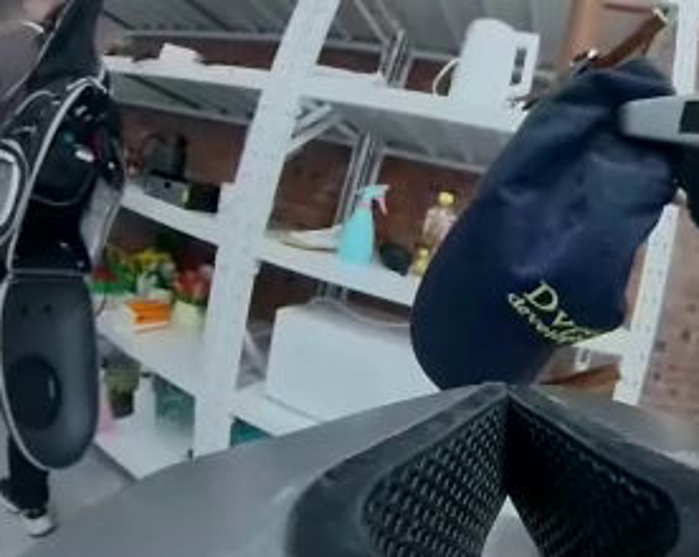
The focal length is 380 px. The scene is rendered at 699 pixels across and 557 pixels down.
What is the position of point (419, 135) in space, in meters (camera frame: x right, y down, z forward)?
(0.191, -0.425, 1.084)

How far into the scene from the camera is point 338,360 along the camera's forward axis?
0.995m

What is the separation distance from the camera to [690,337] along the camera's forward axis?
3.492 ft

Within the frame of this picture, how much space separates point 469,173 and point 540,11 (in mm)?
668

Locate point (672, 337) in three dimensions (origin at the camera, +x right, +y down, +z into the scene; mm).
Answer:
(1151, 284, 1096)

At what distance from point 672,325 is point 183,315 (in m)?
1.780

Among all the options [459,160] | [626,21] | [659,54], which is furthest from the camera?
[459,160]

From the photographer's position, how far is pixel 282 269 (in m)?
1.710

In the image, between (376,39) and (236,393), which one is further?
(376,39)

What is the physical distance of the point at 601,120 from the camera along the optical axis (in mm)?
190

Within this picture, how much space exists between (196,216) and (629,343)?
109.7cm

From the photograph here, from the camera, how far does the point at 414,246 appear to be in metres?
1.497

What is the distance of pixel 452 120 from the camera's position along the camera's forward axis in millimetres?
786

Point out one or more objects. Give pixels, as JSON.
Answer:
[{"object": "cap", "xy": [543, 226]}]

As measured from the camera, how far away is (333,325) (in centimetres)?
100.7

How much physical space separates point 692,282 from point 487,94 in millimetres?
1088

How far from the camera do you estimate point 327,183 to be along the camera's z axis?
1624mm

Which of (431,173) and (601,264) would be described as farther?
(431,173)
